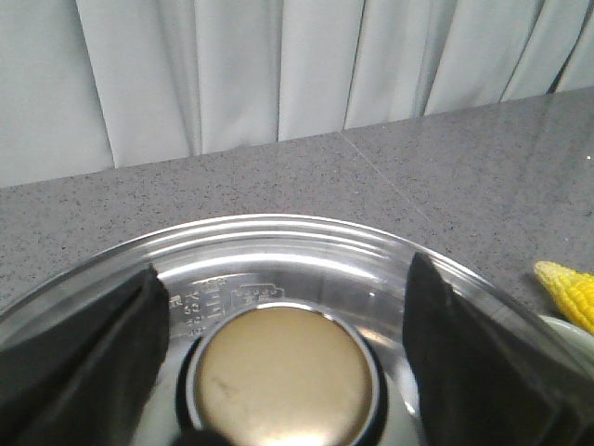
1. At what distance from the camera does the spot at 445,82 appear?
61.3 cm.
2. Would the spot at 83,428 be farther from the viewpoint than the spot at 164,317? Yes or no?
No.
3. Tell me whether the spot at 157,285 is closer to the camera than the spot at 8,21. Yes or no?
Yes.
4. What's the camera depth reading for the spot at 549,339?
17.2 cm.
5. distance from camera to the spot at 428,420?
9.6 cm.
